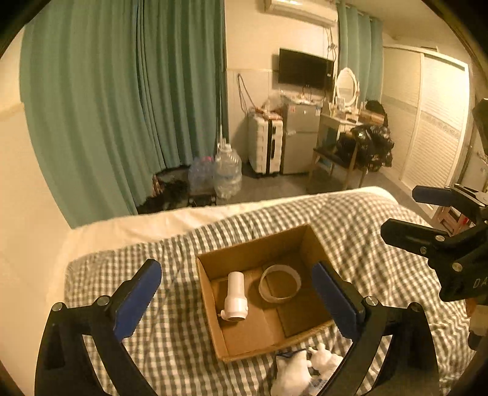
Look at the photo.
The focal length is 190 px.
Prompt: If a background remover erased everything farther away than the nearer of the white bottle at (227, 174) and the white plastic tube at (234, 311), would the white bottle at (227, 174) survive? Answer in JSON.
Response: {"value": "no"}

Prompt: In the camera view, does sliding the television away from the white bottle at (227, 174) mean moving it left or right? Answer in JSON.
Response: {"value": "right"}

Prompt: Printed on a clear overhead transparency and flipped over, which side of the television would the white bottle at (227, 174) show up on, left or right? Answer in JSON.
Response: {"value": "right"}

Prompt: Suppose the picture is drawn on a screen starting at its top row. Which shows up first, the white plastic tube or the white bottle at (227, 174)? Answer in JSON.
Response: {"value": "the white bottle"}

